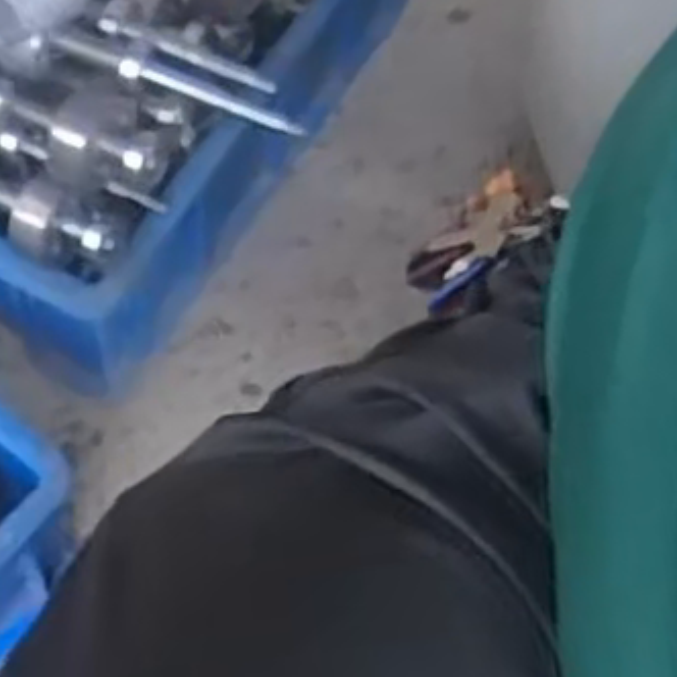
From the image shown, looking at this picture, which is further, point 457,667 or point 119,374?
point 119,374

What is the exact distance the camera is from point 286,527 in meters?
0.412

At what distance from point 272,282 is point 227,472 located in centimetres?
45.1

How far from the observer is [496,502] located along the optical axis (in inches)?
16.26

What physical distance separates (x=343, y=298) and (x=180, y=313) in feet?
0.346

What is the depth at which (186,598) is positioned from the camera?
38.9 centimetres

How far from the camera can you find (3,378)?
863mm

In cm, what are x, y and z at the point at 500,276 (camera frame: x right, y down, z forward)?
(6.3, -2.5, 55.7)

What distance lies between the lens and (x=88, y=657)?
369mm

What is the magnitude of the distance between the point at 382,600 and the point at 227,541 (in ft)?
0.176

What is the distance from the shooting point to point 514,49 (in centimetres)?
100.6

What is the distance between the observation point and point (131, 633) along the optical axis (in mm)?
377

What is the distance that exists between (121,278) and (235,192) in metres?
0.210

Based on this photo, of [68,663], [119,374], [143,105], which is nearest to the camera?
[68,663]

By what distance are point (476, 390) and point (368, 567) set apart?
0.077 m

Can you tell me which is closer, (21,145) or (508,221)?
(508,221)

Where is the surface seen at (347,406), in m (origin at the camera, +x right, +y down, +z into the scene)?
(0.003, 0.022, 0.471)

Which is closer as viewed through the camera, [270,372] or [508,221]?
[508,221]

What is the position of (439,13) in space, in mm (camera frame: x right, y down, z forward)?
(72, -233, 1003)

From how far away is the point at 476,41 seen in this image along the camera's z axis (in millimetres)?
1004

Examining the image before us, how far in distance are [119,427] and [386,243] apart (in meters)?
0.212

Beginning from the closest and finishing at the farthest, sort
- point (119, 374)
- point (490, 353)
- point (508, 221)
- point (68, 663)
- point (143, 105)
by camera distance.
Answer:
point (68, 663) → point (490, 353) → point (508, 221) → point (143, 105) → point (119, 374)

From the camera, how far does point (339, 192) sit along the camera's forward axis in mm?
942
